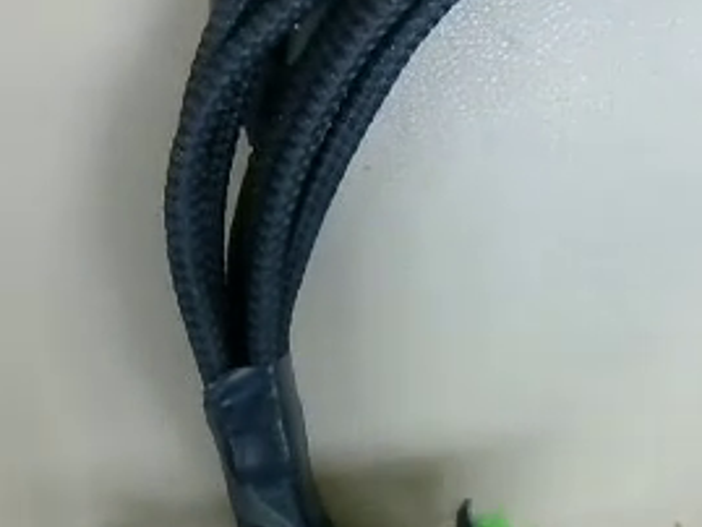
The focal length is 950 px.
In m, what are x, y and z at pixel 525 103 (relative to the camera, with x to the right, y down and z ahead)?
(0.027, -0.025, 0.141)

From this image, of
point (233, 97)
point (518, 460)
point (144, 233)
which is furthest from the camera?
point (518, 460)

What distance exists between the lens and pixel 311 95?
0.385 feet

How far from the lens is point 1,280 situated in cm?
13.6

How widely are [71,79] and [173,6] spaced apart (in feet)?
0.06

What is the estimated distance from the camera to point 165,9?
0.13 metres

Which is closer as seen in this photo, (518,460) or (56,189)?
(56,189)

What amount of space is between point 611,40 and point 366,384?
0.07m

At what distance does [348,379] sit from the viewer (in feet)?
0.49

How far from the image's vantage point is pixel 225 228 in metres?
0.13

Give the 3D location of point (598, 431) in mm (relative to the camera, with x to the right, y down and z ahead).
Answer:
(44, 29, 161)

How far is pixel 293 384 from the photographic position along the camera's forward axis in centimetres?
13.7

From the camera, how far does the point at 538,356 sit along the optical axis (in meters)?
0.15

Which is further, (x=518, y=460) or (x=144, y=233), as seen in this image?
(x=518, y=460)

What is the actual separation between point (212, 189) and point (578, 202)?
0.06m

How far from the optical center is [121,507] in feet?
0.49

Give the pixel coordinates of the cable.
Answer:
(254, 450)

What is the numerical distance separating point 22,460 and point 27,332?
2.3 centimetres
